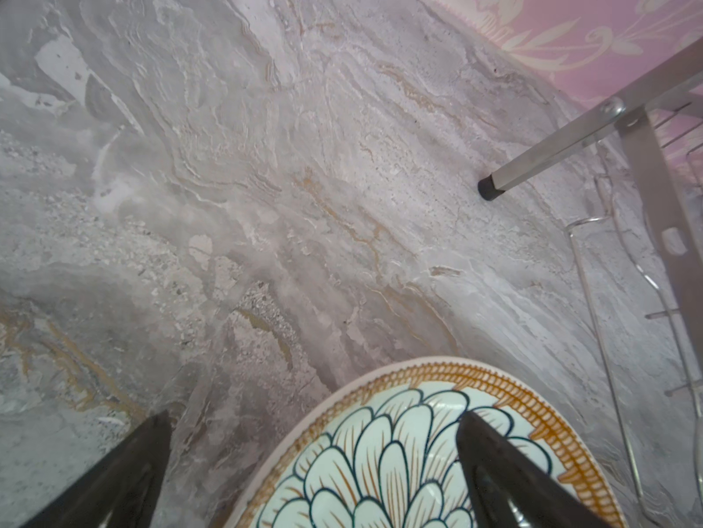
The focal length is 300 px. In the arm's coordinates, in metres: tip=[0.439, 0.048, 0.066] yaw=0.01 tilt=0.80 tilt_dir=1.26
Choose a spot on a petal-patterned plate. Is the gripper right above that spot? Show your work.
Petal-patterned plate: at (365, 468)
Spot straight below the gripper: (277, 404)
Error right in the picture ~ 0.040 m
Error up in the picture ~ -0.025 m
Picture right, in the arm's axes = (cos(yaw), sin(yaw)) = (cos(0.01), sin(0.01)) = (1.000, 0.010)
Picture up, in the arm's axes = (-sin(yaw), cos(yaw)) = (-0.010, 1.000)
Move = error right * picture right + error up * picture up = 0.040 * (1.000, 0.010) + (-0.025) * (-0.010, 1.000) = (0.040, -0.025) m
New position = tip + move = (0.439, 0.048) + (0.040, -0.025) = (0.479, 0.023) m
Distance to move = sqrt(0.040**2 + (-0.025)**2) = 0.047 m
Lined up (within 0.02 m)? 0.047 >= 0.02, so no
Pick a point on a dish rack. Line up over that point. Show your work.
Dish rack: at (622, 116)
Spot straight below the gripper: (277, 404)
Error right in the picture ~ 0.148 m
Error up in the picture ~ 0.123 m
Picture right, in the arm's axes = (cos(yaw), sin(yaw)) = (cos(0.01), sin(0.01)) = (1.000, 0.010)
Picture up, in the arm's axes = (-sin(yaw), cos(yaw)) = (-0.010, 1.000)
Move = error right * picture right + error up * picture up = 0.148 * (1.000, 0.010) + 0.123 * (-0.010, 1.000) = (0.147, 0.124) m
New position = tip + move = (0.439, 0.048) + (0.147, 0.124) = (0.586, 0.172) m
Distance to move = sqrt(0.147**2 + 0.124**2) = 0.192 m
Already lined up (within 0.02 m)? 0.192 >= 0.02, so no
